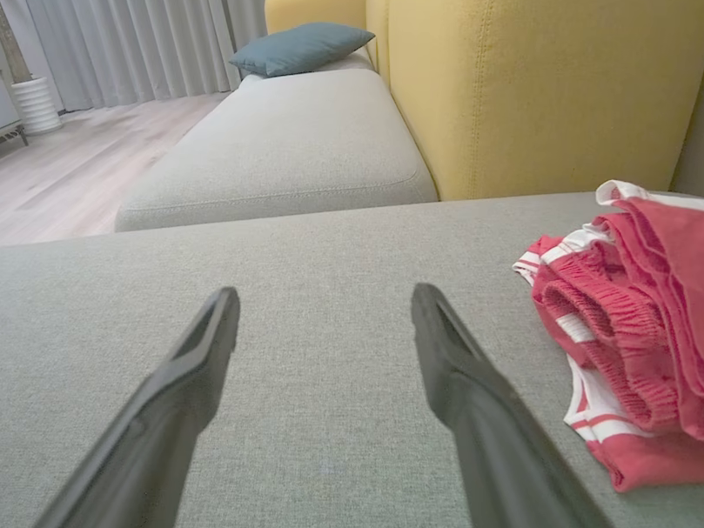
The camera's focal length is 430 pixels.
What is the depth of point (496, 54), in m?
0.519
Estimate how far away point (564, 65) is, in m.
0.508
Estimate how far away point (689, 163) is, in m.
0.563
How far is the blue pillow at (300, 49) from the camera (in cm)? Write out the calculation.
Real span ≈ 52.6 cm
Endpoints: (240, 68), (363, 30)
Span in the image = √((363 - 240)² + (68 - 30)²) = 129 px
Distance from the camera = focal length × real span / span in the image = 430 × 52.6 / 129 = 175.3 cm
